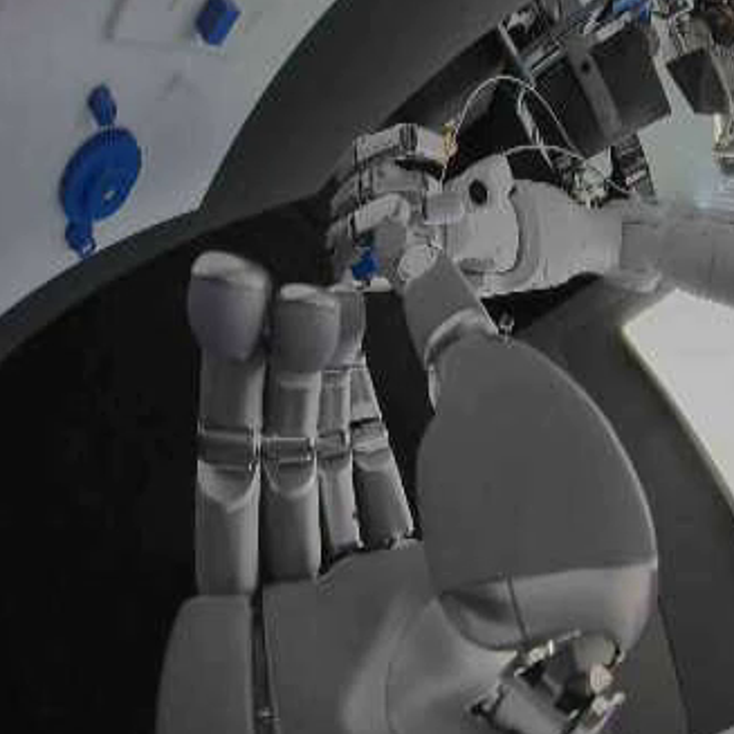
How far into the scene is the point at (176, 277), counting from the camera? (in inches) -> about 28.4 inches
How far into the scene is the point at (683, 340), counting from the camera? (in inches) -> about 48.7 inches
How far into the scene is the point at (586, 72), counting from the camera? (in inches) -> about 26.4 inches
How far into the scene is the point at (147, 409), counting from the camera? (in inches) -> about 22.3 inches
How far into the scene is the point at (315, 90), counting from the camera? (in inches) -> about 11.9 inches
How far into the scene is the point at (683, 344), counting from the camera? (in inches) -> about 48.3 inches
